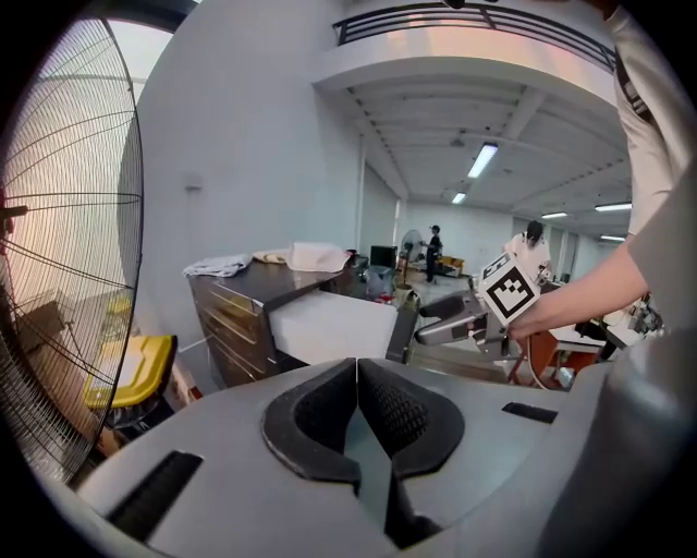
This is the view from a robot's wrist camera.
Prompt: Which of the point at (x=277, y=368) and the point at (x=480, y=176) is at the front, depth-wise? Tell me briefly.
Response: The point at (x=277, y=368) is the nearer one.

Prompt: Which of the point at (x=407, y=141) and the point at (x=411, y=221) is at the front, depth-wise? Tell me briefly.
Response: The point at (x=407, y=141) is the nearer one.

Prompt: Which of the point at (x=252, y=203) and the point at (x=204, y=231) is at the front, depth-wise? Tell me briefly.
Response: The point at (x=204, y=231) is the nearer one.

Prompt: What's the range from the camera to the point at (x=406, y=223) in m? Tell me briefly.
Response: Approximately 4.67 m.

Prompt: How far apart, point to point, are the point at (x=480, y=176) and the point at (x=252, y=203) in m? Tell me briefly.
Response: Best guess: 4.34 m.

